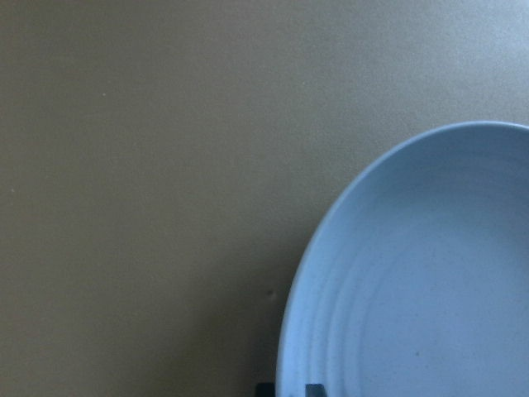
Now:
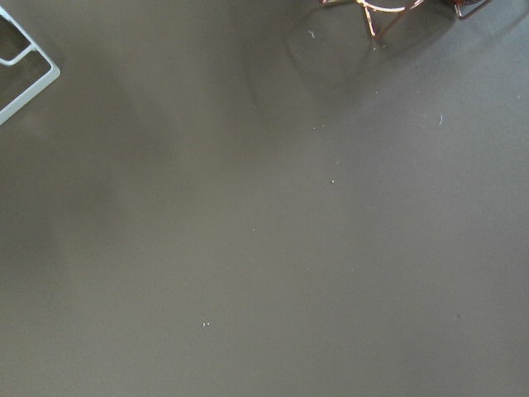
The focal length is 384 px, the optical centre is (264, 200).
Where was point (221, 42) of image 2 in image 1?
out of view
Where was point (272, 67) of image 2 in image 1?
out of view
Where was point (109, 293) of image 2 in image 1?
out of view
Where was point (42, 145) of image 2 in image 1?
out of view
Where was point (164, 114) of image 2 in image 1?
out of view
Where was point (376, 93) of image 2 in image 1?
out of view
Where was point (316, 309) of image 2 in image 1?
out of view
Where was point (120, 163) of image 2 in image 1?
out of view
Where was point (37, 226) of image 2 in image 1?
out of view
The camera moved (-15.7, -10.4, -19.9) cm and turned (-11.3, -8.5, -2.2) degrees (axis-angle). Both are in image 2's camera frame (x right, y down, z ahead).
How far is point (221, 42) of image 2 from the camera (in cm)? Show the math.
Match in image 1: out of view, so can't triangulate
Depth ≈ 34.7 cm
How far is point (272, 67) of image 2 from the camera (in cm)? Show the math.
Match in image 1: out of view, so can't triangulate
Depth ≈ 35.2 cm
